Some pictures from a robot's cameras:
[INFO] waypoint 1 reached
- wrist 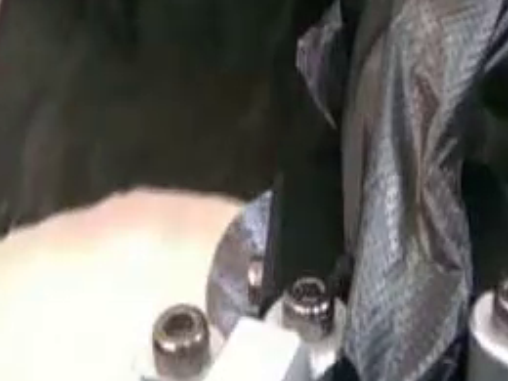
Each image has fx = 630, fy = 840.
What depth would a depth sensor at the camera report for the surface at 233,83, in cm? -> 35
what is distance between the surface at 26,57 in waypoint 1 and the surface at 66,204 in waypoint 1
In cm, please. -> 8
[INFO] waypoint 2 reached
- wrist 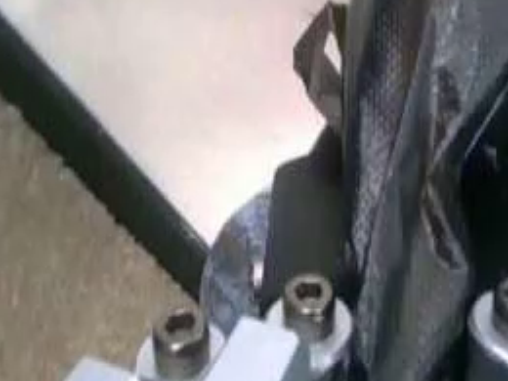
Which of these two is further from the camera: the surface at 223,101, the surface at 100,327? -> surface at 100,327
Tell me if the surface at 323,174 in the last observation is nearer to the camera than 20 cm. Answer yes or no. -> Yes
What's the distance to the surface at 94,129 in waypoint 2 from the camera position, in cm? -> 51
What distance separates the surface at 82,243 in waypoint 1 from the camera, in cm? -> 40
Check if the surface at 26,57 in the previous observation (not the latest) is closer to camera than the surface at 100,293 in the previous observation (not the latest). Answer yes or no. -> Yes
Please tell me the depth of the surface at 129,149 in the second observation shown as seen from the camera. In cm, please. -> 52
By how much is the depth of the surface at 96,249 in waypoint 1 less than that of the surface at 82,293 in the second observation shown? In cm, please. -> 12
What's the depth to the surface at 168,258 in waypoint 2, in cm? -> 58
